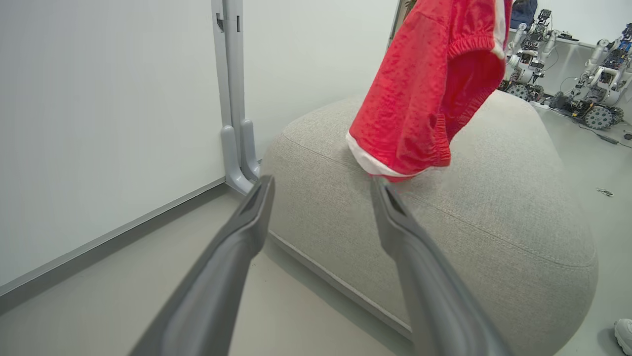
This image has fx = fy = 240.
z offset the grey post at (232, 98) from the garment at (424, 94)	392 millimetres.
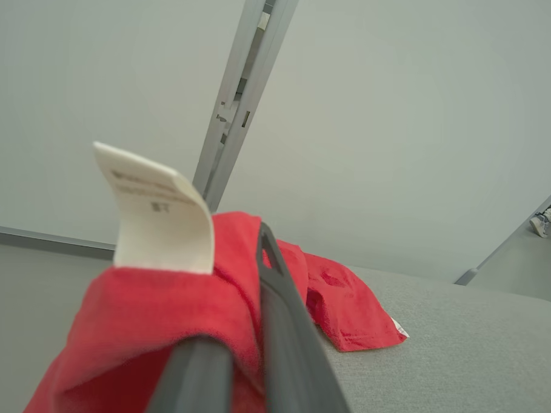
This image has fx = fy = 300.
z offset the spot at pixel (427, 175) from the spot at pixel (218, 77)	267 millimetres.
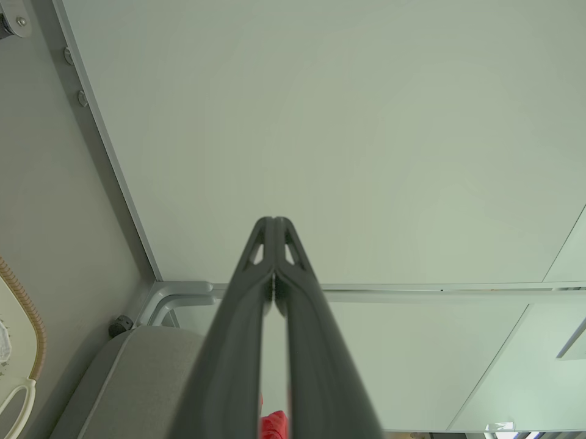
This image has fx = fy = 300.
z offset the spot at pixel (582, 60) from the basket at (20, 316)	162 millimetres.
